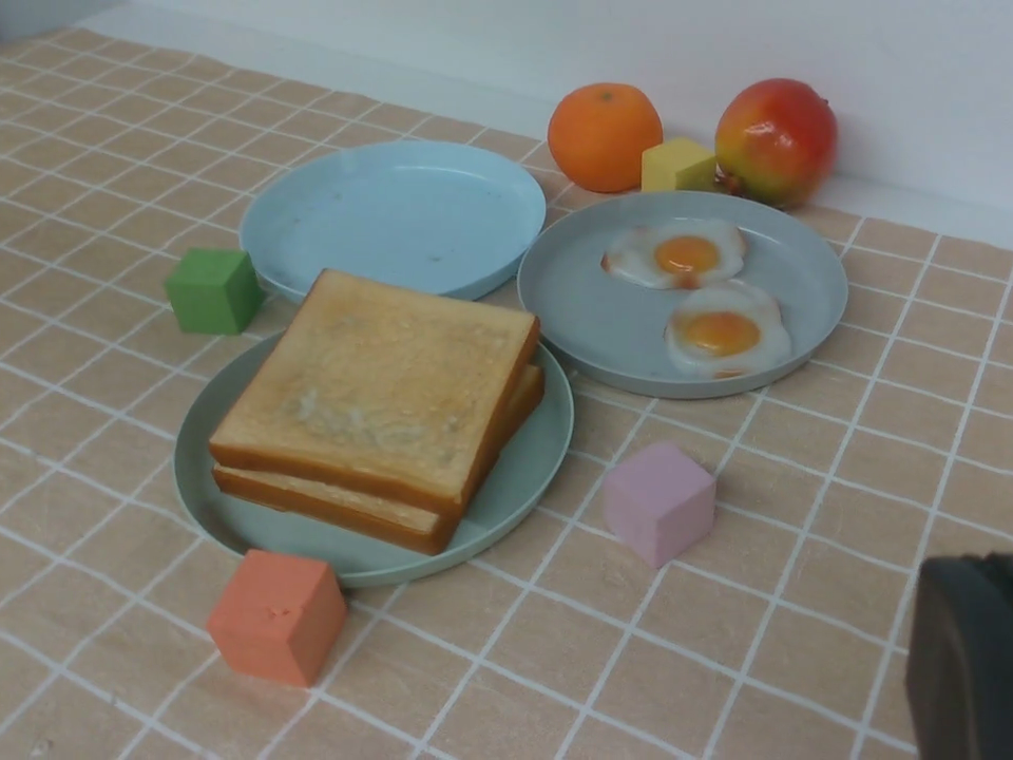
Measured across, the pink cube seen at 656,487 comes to 49 mm.
